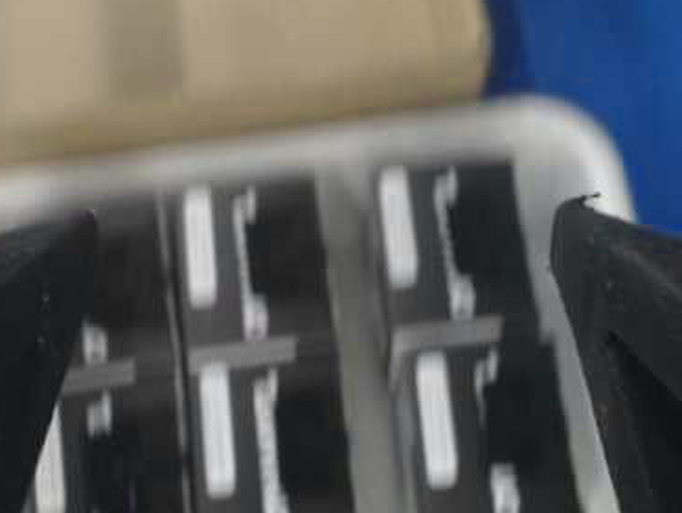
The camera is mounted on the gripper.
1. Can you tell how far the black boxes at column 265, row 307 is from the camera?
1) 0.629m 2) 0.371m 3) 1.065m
2
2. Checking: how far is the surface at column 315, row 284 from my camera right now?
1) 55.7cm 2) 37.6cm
2
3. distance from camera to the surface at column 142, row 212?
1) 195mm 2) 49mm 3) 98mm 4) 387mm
4
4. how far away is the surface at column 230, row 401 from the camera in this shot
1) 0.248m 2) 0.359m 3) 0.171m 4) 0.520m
2
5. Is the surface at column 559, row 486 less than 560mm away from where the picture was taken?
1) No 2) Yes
2
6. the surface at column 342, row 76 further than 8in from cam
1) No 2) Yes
2
